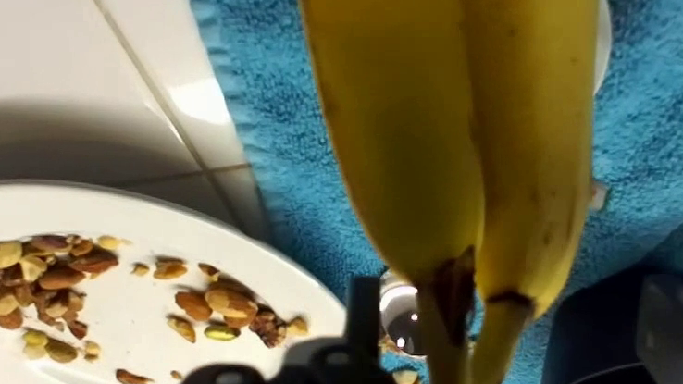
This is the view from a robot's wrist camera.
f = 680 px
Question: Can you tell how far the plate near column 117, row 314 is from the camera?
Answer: approx. 31.5 centimeters

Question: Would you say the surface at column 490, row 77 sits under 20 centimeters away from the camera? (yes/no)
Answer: yes

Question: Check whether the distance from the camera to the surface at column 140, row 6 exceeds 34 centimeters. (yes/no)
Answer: no

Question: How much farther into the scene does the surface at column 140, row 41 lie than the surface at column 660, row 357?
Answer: approx. 6.8 centimeters

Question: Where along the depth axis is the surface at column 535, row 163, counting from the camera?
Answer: approx. 14.8 centimeters

